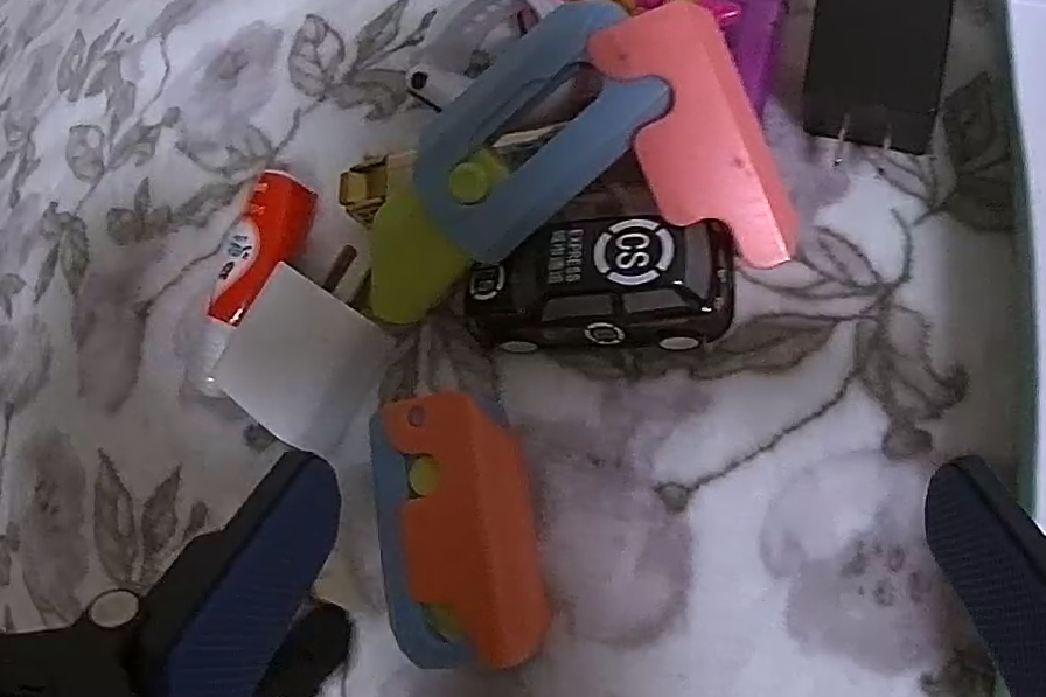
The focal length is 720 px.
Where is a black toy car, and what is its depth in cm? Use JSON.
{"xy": [602, 284], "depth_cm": 17.1}
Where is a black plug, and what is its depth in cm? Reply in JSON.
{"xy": [877, 68], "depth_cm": 18.2}
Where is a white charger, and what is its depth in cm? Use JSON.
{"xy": [299, 360], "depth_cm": 18.0}
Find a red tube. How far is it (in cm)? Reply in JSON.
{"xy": [258, 249], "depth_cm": 20.7}
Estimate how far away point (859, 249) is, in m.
0.190
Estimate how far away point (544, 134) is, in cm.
18.0
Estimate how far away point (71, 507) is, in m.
0.204
